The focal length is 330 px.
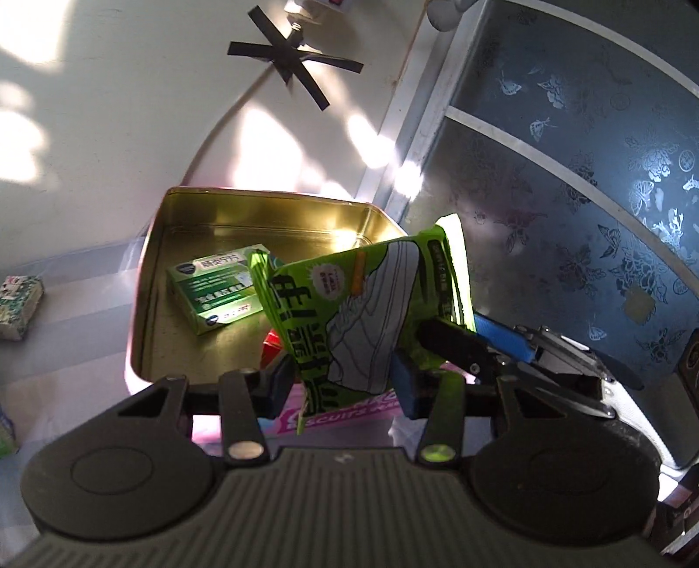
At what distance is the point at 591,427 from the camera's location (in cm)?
5.5

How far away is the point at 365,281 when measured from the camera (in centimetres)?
13.5

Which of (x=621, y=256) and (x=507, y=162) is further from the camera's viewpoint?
(x=507, y=162)

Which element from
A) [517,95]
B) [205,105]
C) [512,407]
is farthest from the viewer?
[517,95]

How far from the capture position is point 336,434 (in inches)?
9.24

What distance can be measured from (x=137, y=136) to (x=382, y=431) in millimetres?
397

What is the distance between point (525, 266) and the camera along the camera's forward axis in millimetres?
499

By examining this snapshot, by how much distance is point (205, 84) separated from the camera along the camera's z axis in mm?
313

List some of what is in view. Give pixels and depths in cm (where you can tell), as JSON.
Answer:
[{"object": "bright green packet", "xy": [362, 302], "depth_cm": 13.2}, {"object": "small wrapped pack", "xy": [19, 306]}, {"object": "open gold tin", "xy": [271, 197], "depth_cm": 42.4}, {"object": "blue patterned window", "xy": [589, 219]}, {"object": "pink biscuit pack", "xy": [349, 415]}]

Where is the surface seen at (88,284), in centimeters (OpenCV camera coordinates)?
(-27.1, 0.4, 27.1)

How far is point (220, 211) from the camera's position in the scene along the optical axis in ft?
1.34

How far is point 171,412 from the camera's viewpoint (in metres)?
0.07

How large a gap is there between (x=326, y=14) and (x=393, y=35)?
183mm

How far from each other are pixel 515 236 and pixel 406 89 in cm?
32.6

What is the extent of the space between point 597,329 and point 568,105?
371mm

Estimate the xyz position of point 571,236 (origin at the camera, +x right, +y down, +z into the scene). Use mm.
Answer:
(370, -71, 427)

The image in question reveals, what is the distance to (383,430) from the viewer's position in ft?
0.82

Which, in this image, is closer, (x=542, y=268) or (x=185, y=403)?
(x=185, y=403)
